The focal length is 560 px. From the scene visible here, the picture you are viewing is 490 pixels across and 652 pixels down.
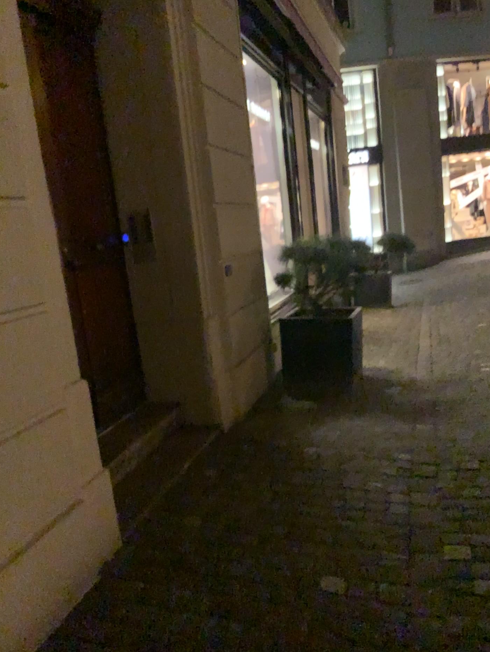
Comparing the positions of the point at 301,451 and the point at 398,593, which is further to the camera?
the point at 301,451

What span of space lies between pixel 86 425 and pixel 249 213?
9.15 feet

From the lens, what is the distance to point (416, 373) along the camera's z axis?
4.71 meters

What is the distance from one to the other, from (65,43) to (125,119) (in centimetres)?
53

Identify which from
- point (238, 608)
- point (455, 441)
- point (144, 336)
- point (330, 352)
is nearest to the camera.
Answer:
point (238, 608)

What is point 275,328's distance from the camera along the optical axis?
185 inches

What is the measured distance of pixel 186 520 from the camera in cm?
259

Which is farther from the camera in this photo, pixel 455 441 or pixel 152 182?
pixel 152 182

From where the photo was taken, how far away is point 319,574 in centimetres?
212

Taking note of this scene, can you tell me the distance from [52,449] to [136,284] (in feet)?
6.26

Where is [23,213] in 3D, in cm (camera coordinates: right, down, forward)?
(-77, -39, 196)

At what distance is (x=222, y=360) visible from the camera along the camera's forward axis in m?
3.85

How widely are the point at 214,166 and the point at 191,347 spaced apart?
128 cm

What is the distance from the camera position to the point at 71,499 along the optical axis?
212 centimetres

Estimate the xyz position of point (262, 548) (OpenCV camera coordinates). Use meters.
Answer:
(0.07, 0.92, 2.32)

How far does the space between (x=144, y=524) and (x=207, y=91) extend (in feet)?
9.27

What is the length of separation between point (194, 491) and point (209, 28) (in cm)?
308

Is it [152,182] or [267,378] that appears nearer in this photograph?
[152,182]

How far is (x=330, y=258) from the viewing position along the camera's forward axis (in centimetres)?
472

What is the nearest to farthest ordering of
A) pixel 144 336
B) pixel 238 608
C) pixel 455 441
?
pixel 238 608 < pixel 455 441 < pixel 144 336

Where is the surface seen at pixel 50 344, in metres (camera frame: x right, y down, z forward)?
(-0.72, 0.07, 2.06)

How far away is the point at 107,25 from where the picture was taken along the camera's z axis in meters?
3.46

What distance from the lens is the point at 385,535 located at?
2341 mm
